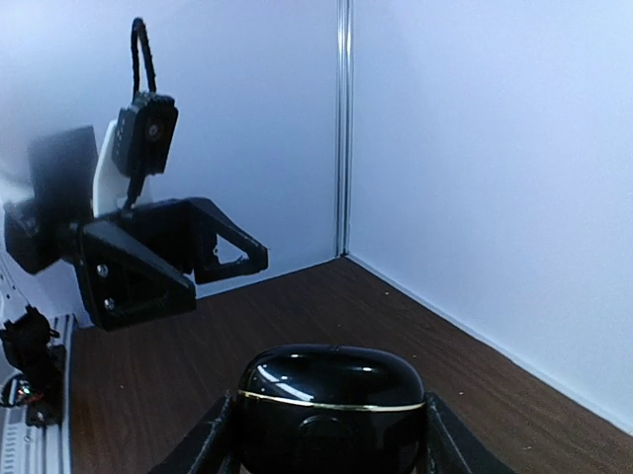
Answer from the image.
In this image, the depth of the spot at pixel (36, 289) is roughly 0.542 m.
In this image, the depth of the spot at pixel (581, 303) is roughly 0.415 m.
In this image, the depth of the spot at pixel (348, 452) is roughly 0.072 m.
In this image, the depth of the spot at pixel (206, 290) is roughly 0.735 m.
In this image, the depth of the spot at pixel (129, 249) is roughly 0.158 m.
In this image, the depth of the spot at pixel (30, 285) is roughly 0.533 m.
